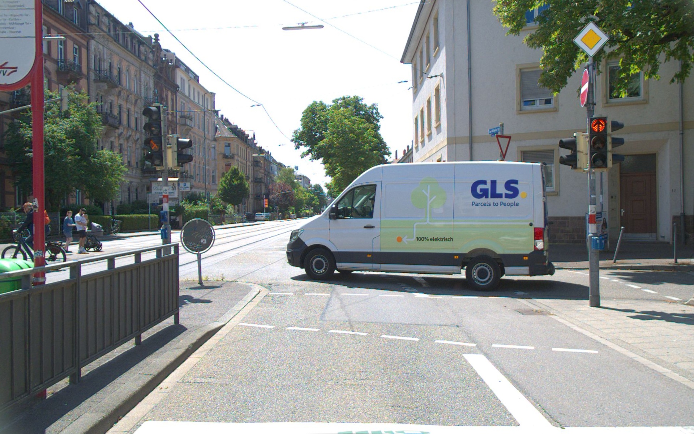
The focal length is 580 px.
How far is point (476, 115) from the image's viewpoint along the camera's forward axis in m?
23.0

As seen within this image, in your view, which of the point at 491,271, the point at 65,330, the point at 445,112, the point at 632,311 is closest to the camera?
the point at 65,330

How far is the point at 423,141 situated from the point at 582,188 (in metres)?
10.4

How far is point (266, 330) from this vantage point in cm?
778

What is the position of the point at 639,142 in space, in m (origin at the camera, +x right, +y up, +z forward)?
(10.24, 2.40, 20.80)

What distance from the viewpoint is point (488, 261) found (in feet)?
38.8

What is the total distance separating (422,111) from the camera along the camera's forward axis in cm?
3135

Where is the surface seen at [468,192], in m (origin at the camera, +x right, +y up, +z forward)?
(2.41, 0.41, 12.07)

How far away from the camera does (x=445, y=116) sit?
23.4 meters

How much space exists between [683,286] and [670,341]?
5149 millimetres

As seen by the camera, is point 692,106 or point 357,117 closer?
point 692,106

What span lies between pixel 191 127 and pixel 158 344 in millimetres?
76429

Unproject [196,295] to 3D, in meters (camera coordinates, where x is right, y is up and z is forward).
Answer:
(-2.79, -1.39, 10.42)

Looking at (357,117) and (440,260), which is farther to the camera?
(357,117)

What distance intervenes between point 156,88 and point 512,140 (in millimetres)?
55340

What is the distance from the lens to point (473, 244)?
1196cm

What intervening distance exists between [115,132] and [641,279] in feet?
163

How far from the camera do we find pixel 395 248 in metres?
12.6

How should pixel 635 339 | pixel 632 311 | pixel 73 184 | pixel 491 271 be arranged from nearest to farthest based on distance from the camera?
pixel 635 339, pixel 632 311, pixel 491 271, pixel 73 184

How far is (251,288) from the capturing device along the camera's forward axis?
37.6 feet

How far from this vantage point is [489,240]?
38.8ft

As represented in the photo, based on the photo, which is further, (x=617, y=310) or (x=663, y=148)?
(x=663, y=148)

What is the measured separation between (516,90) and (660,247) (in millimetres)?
7523
